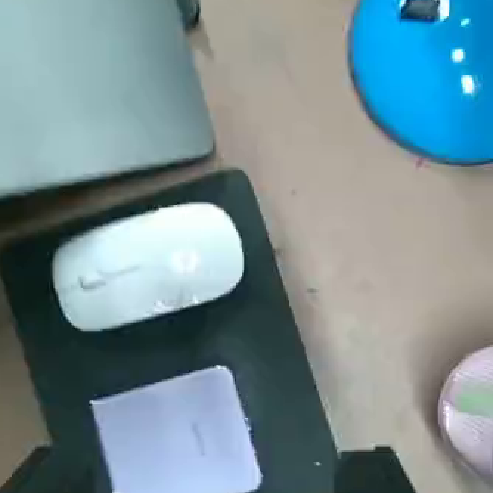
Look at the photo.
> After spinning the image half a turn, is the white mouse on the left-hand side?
no
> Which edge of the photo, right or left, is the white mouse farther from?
right
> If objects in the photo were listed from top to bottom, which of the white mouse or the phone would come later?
the phone
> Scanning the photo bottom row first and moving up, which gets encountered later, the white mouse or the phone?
the white mouse
